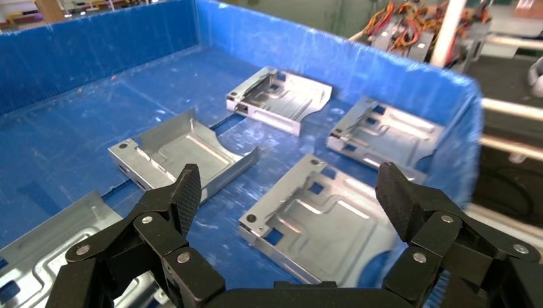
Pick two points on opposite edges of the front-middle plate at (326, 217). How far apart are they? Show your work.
Real size ≈ 10.2 cm
Edges: (276, 182), (363, 267)
Size in pixels = √((363 − 276)² + (267 − 182)²) = 122 px
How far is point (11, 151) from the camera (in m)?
0.31
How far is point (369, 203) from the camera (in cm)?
27.3
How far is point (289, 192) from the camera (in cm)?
25.1
